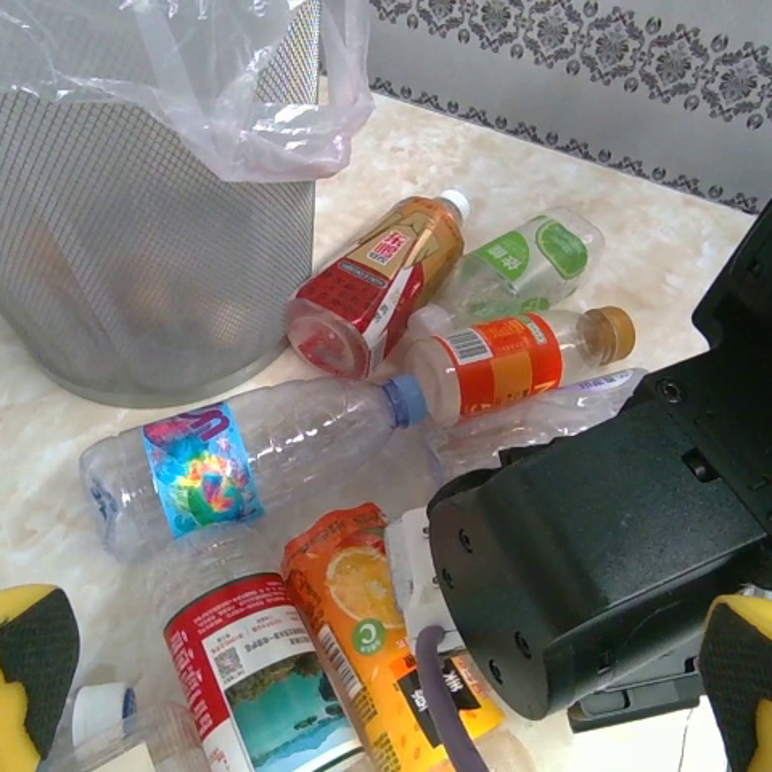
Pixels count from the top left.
Dragging the gold cap near [615, 333] to the left in the image: toward the centre or away from the centre? -> toward the centre
Would a depth camera at this viewpoint give the orange juice bottle near [354, 628] a greater depth reading than the gold cap near [615, 333]? -> no
For someone opposite the camera, to bring the orange juice bottle near [354, 628] closer to the gold cap near [615, 333], should I say move it to your left or right? -> left
If x runs from the photo's left edge rightward, is the orange juice bottle near [354, 628]'s x minus the green-label bottle near [523, 258]'s x positive? -> no
